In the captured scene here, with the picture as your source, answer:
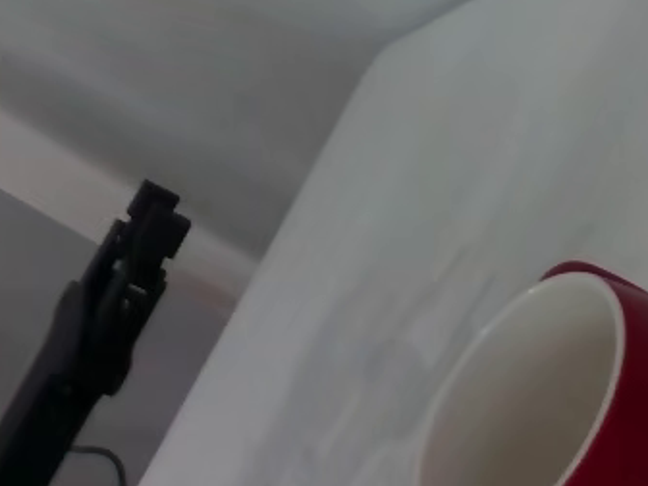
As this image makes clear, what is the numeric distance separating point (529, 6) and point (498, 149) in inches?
4.52

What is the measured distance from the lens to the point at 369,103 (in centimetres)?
85.2

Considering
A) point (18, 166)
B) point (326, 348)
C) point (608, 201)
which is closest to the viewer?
point (608, 201)

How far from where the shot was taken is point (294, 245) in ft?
2.72

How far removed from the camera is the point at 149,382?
180.5cm

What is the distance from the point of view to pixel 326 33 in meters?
0.95

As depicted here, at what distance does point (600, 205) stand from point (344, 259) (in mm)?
264

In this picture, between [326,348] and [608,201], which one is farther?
[326,348]

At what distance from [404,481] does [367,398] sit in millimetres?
85

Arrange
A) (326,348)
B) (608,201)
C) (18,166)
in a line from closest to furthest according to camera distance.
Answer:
(608,201) < (326,348) < (18,166)

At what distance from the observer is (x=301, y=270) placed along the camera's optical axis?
0.78 metres

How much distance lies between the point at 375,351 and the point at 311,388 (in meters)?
0.07

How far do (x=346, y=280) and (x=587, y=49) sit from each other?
0.688ft

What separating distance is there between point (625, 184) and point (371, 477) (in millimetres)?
178

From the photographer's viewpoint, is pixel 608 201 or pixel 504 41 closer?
pixel 608 201

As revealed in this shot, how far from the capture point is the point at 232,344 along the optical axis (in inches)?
32.76

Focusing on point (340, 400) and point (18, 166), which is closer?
point (340, 400)

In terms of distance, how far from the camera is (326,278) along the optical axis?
0.73 meters

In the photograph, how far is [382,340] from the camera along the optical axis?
60.8 centimetres

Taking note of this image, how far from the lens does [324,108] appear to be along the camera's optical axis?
108.5 cm

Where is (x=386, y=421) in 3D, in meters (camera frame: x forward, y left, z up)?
(0.552, -0.030, -0.084)

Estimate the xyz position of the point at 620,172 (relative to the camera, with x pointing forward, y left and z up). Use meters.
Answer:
(0.480, -0.123, 0.029)

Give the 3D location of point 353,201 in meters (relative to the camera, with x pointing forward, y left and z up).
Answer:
(0.765, -0.020, 0.027)
